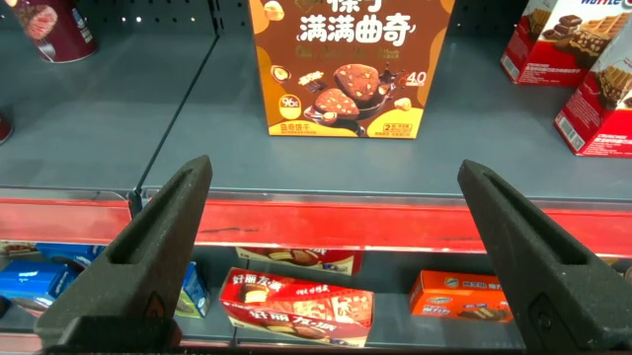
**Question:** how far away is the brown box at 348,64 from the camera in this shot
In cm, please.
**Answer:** 24.6 centimetres

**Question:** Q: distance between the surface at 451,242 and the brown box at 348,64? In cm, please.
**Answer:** 16.3 centimetres

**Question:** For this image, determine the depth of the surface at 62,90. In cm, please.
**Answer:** 37.1 centimetres

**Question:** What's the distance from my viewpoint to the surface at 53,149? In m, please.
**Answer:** 0.301 metres

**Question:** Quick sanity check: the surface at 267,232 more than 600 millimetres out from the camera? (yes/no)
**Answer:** no

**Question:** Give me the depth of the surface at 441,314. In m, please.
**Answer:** 0.594 metres

